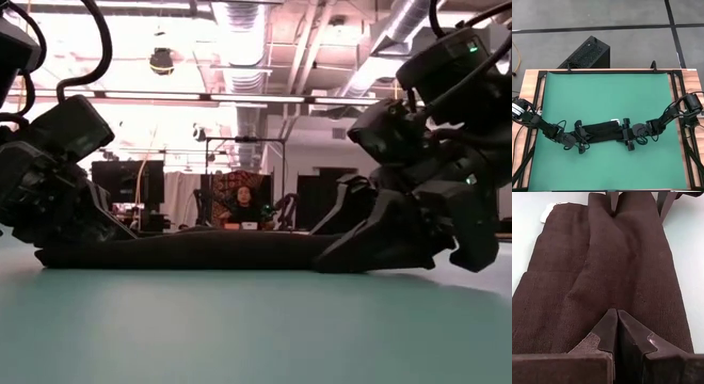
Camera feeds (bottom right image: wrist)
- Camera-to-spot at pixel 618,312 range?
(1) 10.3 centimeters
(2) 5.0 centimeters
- (1)
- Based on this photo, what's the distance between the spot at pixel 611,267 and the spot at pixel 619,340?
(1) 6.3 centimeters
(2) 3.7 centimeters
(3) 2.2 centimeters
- (1)
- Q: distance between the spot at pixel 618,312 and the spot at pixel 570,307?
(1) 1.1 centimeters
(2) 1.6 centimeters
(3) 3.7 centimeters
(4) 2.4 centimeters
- (3)
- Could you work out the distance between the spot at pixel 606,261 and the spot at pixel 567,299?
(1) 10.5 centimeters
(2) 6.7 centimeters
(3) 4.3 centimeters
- (3)
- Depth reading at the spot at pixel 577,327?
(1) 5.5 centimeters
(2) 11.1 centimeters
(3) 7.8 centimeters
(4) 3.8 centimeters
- (2)
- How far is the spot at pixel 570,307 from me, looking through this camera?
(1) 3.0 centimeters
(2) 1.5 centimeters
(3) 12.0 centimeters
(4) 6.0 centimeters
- (3)
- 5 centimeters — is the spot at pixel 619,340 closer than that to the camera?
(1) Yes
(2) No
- (2)
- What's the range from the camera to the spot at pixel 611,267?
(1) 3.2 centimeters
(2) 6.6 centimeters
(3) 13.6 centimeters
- (3)
